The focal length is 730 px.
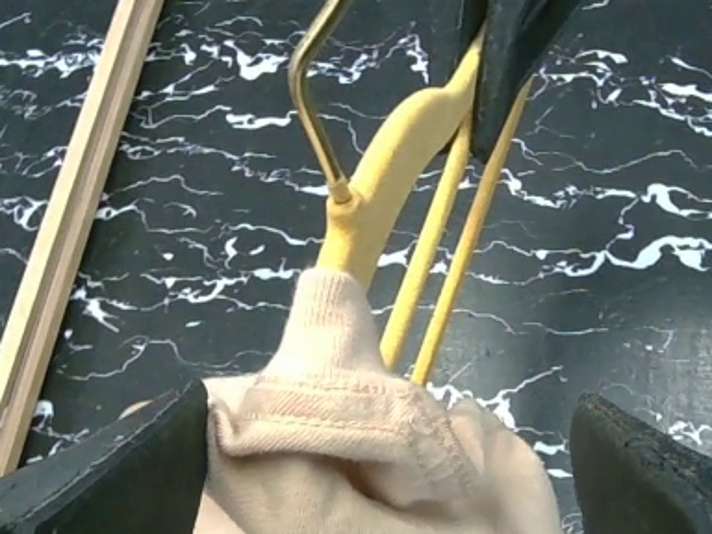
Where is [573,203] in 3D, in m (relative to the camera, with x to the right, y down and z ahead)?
(0.151, -0.044, 0.500)

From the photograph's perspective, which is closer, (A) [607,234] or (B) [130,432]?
(B) [130,432]

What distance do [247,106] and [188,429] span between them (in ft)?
1.576

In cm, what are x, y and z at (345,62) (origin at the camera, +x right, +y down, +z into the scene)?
(-0.7, -16.1, 58.6)

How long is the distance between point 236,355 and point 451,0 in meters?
0.341

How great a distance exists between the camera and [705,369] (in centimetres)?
43.7

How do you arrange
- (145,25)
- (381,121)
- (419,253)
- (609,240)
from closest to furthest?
1. (419,253)
2. (609,240)
3. (381,121)
4. (145,25)

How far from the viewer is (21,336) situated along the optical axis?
492mm

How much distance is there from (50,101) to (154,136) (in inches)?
4.23

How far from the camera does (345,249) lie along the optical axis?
143 mm

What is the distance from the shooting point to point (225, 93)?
0.596 meters

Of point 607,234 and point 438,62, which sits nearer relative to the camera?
point 438,62

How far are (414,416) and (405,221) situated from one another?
39.0 centimetres

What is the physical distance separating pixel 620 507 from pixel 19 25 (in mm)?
702

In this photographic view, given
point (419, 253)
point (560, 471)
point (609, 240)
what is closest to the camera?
point (419, 253)

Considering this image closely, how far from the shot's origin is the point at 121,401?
50.5 centimetres

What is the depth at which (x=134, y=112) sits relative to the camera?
605mm

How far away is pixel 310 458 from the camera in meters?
0.134

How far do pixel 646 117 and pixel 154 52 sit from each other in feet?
1.301

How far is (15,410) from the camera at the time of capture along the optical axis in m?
0.497

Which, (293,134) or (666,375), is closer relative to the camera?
(666,375)

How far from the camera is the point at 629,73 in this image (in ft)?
1.752

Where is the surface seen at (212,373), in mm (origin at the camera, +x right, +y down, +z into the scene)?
(-98, 73, 499)
